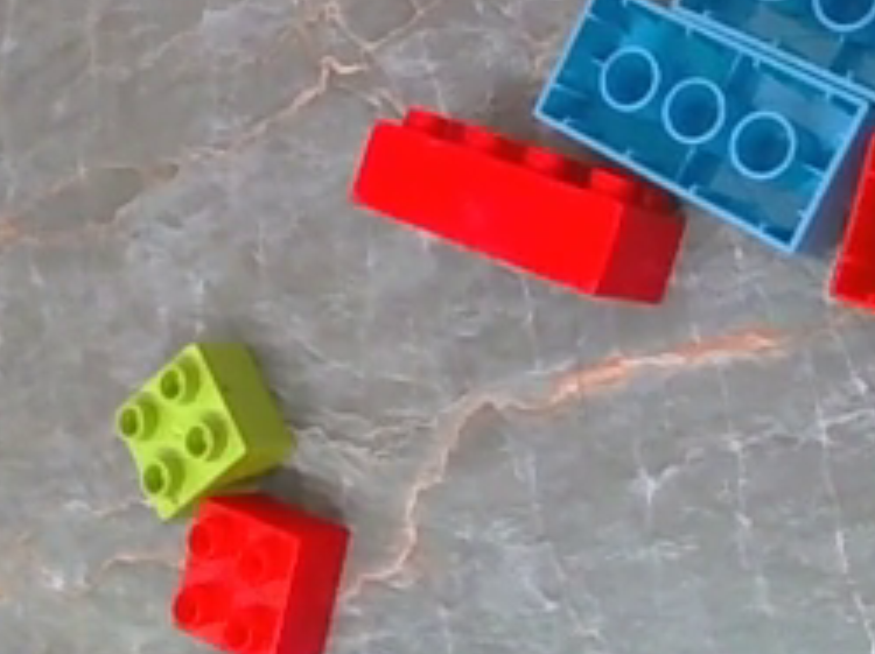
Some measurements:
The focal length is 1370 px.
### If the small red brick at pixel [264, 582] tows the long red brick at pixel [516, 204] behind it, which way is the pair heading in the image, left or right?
Left

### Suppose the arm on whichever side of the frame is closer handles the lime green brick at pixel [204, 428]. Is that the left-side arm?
Yes

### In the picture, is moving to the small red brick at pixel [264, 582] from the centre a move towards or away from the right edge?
Away from

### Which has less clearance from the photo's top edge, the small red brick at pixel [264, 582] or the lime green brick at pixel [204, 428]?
The lime green brick

